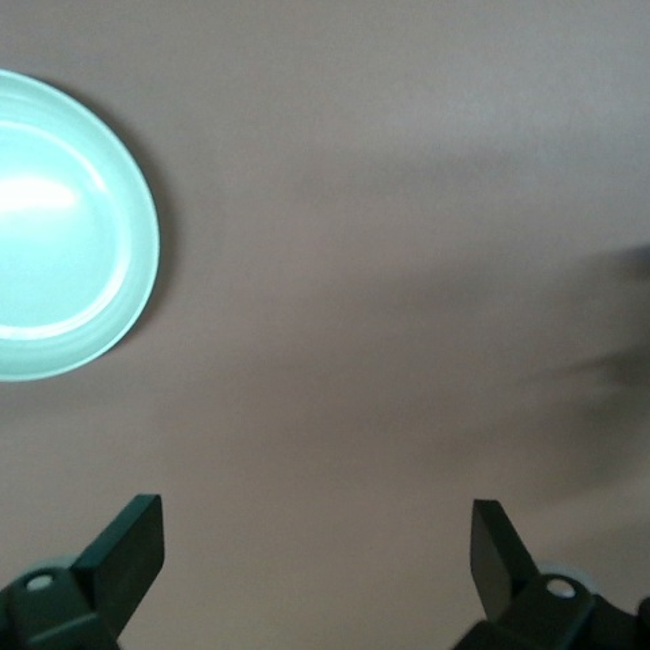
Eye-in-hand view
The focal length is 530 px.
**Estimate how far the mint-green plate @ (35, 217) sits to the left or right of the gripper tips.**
The TCP must translate sideways to align with the mint-green plate, by 8.1 in left.

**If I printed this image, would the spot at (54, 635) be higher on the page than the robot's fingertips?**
No.

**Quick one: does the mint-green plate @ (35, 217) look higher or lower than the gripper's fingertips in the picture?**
In the picture, the mint-green plate @ (35, 217) appears higher than the gripper's fingertips.

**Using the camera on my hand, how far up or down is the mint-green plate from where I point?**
In the tool frame, the up-or-down offset from the tool line to the mint-green plate is 4.8 in up.

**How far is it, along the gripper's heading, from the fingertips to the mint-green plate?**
Measured along the approach axis, the fingertips are short of the mint-green plate by 8.0 in.

